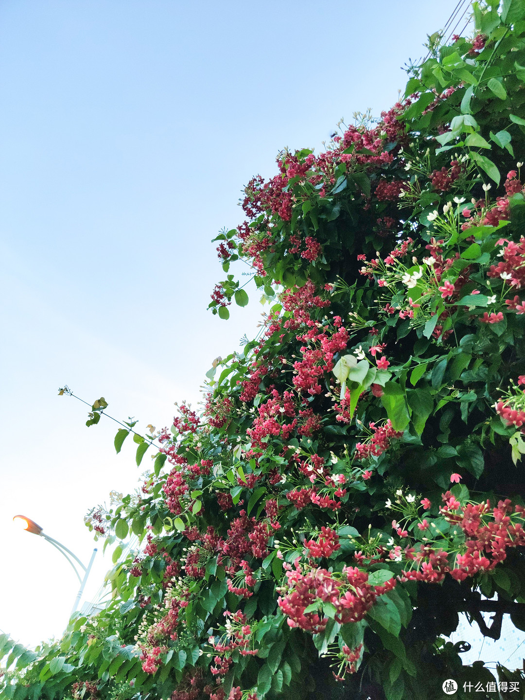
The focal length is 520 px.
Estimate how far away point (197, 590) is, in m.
1.412
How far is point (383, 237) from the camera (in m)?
1.567
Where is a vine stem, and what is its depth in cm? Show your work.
Location: (106, 415)
Edge pixels: (60, 389), (154, 443)
Span in pixels = √((154 − 60)² + (443 − 389)²) = 108 px
Real span ≈ 32.1 cm
Distance = focal length × real span ÷ span in pixels = 520 × 32.1 ÷ 108 = 154.6 cm
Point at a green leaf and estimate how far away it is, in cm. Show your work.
Location: (395, 405)
Edge pixels: (388, 381), (402, 429)
Span in pixels = √((402 − 388)² + (429 − 381)²) = 50 px
Real span ≈ 9.4 cm
Distance = focal length × real span ÷ span in pixels = 520 × 9.4 ÷ 50 = 97.8 cm
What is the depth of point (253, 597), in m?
1.300
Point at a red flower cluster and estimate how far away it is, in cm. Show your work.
Location: (327, 591)
Edge pixels: (277, 601), (393, 586)
Span in pixels = √((393 − 277)² + (601 − 586)²) = 117 px
Real span ≈ 20.2 cm
Distance = focal length × real span ÷ span in pixels = 520 × 20.2 ÷ 117 = 89.8 cm
